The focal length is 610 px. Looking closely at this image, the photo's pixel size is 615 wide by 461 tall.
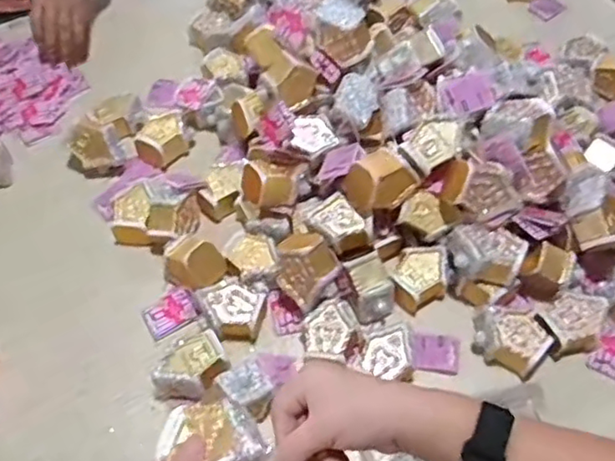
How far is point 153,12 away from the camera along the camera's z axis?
1230mm

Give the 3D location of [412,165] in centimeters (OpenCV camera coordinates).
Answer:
(12.2, -7.5, 70.8)

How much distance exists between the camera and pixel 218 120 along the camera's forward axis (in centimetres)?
90.0

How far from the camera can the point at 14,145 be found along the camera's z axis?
92.3 centimetres

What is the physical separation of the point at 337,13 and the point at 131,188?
13.94 inches

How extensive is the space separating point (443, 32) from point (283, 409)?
26.74 inches

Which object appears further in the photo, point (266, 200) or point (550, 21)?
point (550, 21)

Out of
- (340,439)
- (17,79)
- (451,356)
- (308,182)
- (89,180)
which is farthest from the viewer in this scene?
(17,79)

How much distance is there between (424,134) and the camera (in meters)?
0.71

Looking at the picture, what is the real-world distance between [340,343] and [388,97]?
0.32m

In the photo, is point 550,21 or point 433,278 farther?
point 550,21

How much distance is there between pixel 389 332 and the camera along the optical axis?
2.304ft

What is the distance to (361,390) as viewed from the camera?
0.42m

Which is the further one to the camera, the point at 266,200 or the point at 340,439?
the point at 266,200

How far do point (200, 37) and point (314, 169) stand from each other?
0.37m

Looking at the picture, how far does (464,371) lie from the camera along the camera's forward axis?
0.90 meters

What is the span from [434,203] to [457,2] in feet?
1.59

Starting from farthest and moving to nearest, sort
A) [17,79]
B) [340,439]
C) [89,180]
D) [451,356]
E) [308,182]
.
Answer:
[17,79], [89,180], [308,182], [451,356], [340,439]

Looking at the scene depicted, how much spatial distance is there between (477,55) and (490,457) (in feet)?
1.98

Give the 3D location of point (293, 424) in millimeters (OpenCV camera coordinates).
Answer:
(-10, 146, 455)

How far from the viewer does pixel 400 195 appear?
0.72m

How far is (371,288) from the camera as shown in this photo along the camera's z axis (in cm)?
72.2

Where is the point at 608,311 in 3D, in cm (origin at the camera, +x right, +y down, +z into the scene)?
(36.1, 9.8, 72.9)
